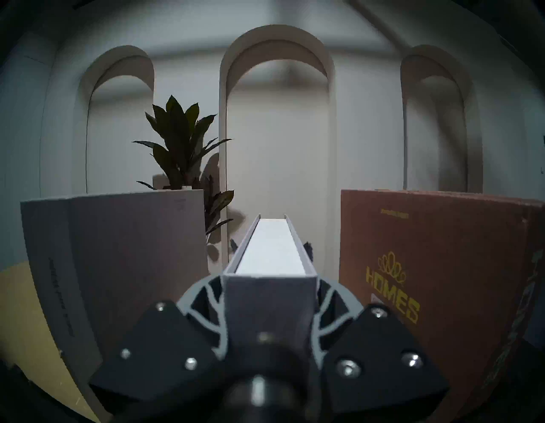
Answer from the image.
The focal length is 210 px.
Q: I'm trying to tell which is farther from the camera, pixel (x=443, y=52) or pixel (x=177, y=260).
A: Pixel (x=443, y=52)
Q: How far are pixel (x=214, y=135) and pixel (x=420, y=77) from each other? No need to be exact.
A: Approx. 1.8 m
Q: Pixel (x=98, y=153) is how far from pixel (x=102, y=61)? No need to be exact.
A: Approx. 0.8 m
